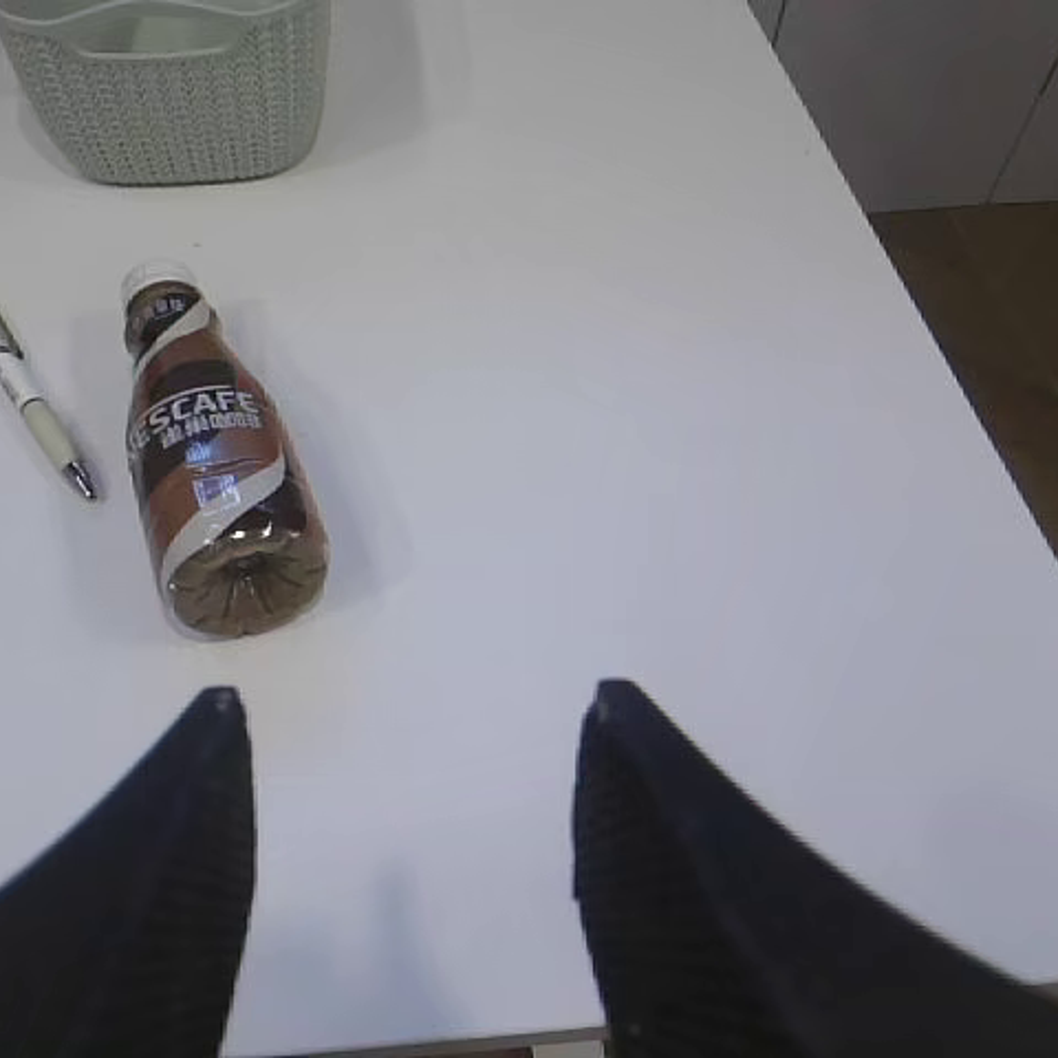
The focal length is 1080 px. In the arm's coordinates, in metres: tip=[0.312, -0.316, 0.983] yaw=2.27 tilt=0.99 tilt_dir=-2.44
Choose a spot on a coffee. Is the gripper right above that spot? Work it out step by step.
Coffee: pixel (210, 457)
Spot straight below the gripper: (403, 996)
Error right in the picture ≈ -0.062 m
Error up in the picture ≈ 0.158 m
Picture right, in the arm's axes = (cos(yaw), sin(yaw)) = (cos(2.27), sin(2.27)) = (-0.644, 0.765)
Picture up, in the arm's axes = (-sin(yaw), cos(yaw)) = (-0.765, -0.644)
Move = error right × picture right + error up × picture up = -0.062 × (-0.644, 0.765) + 0.158 × (-0.765, -0.644) = (-0.081, -0.149) m
Target = tip + move = (0.312, -0.316) + (-0.081, -0.149) = (0.231, -0.465) m
Length of the move = √((-0.081)² + (-0.149)²) = 0.170 m
Lined up (within 0.02 m)? 0.170 ≥ 0.02, so no
